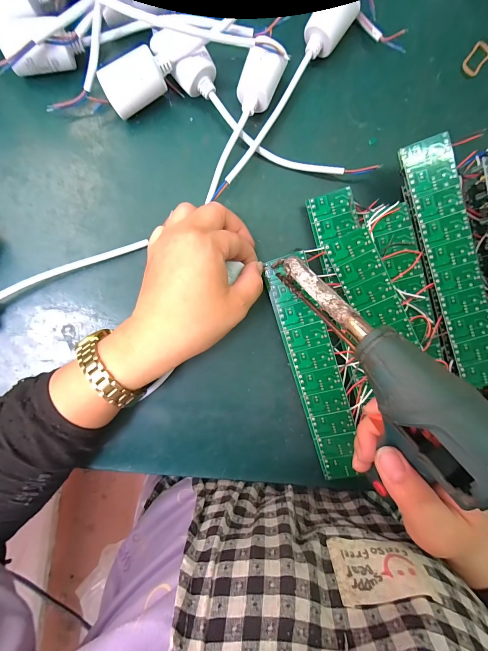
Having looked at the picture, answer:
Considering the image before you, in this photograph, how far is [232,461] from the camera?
25.8 cm

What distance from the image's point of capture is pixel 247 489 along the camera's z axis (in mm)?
252

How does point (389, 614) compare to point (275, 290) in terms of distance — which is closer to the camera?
point (389, 614)

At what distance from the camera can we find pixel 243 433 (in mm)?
258

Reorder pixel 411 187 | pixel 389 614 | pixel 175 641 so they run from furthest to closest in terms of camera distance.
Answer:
pixel 411 187
pixel 389 614
pixel 175 641

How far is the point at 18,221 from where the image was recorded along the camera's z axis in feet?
0.74

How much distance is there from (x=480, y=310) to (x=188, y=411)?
10.05 inches

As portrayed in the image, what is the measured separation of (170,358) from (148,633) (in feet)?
0.45

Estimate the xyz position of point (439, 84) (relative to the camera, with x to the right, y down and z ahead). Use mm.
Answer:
(182, -225, 266)

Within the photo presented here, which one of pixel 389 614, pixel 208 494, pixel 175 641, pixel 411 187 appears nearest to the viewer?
pixel 175 641

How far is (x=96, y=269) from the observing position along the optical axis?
0.23m

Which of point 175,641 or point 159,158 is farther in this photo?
point 159,158

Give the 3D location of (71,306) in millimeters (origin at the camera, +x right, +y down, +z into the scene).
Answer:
(-142, -16, 235)

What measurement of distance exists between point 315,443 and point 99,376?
7.46 inches

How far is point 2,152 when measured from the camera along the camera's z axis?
0.22 meters

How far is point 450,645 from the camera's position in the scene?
0.14m

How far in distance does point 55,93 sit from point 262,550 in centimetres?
36.4

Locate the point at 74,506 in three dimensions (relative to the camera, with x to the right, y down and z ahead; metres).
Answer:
(-0.594, 0.634, 1.000)

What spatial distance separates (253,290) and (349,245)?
89 millimetres

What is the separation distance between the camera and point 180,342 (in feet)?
0.59

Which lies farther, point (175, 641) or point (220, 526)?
point (220, 526)

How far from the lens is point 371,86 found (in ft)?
0.84

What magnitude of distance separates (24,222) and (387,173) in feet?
1.02
